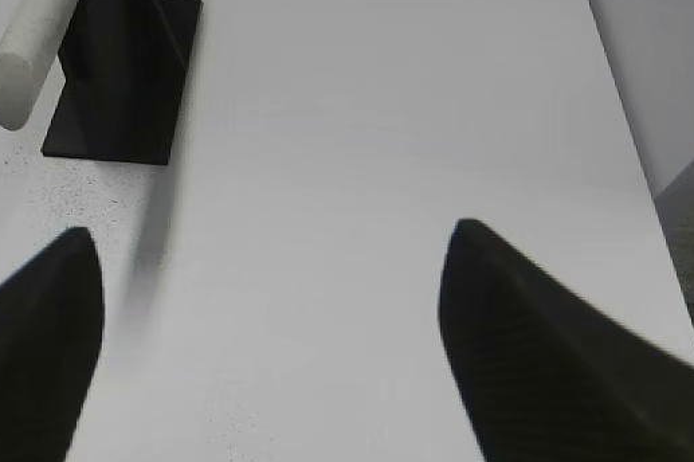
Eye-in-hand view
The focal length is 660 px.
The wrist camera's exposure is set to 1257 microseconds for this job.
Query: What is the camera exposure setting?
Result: 1257 microseconds
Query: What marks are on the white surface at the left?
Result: Small dark specks are scattered across it.
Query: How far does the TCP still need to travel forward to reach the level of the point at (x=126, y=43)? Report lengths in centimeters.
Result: 28.3
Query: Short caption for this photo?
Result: Gripper above a white tabletop
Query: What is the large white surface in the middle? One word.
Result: Table
